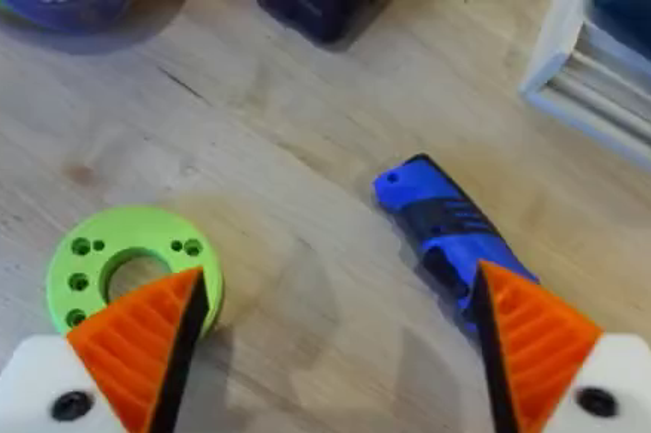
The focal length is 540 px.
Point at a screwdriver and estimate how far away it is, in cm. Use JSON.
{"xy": [454, 243], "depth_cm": 32.1}
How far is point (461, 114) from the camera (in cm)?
38.9
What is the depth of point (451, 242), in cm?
32.1
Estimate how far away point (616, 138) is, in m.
0.405
